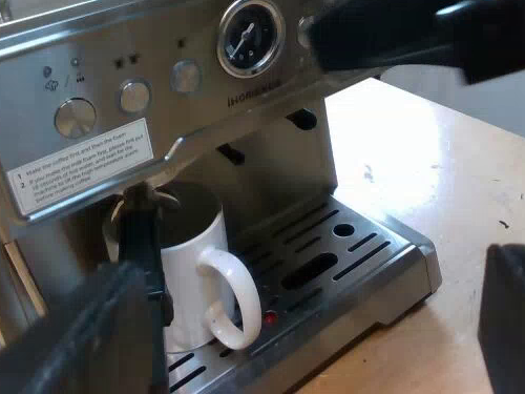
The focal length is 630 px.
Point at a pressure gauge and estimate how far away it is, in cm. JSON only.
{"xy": [250, 42], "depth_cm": 34.8}
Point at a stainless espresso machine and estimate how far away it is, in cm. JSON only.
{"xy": [141, 55], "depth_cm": 30.3}
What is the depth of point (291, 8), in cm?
35.6
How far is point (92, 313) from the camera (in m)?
0.094
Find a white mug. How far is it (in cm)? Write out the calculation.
Pixel: (204, 275)
Endpoints: (205, 189), (213, 336)
Size in the image = √((213 − 205)² + (336 − 189)²) = 147 px
Actual size ≈ 10.3 cm
Distance = focal length × actual size ÷ size in the image = 630 × 10.3 ÷ 147 = 44.1 cm
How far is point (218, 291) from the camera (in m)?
0.438
